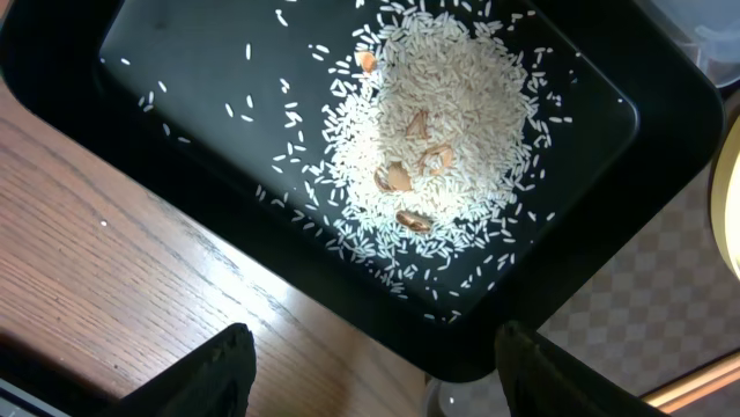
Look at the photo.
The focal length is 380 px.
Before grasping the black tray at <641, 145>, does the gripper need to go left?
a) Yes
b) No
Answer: b
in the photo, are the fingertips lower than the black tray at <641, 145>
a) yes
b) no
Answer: a
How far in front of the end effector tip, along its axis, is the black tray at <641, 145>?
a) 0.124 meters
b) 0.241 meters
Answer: a
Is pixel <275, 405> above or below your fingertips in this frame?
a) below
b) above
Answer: a
